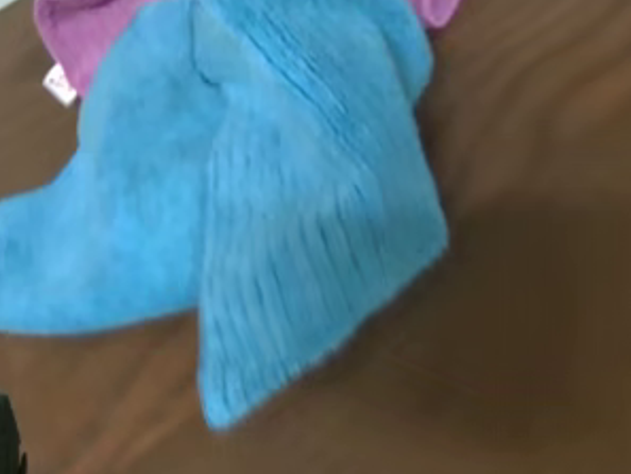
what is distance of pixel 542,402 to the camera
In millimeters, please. 238 mm.
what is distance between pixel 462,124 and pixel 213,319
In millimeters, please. 139 mm.
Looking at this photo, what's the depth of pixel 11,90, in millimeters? 420 mm.
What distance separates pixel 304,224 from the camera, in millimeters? 245 mm.
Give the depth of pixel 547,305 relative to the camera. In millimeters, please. 254 mm.
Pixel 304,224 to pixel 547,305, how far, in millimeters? 95 mm.
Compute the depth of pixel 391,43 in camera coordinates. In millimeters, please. 269 mm.
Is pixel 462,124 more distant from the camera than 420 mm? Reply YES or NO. NO.
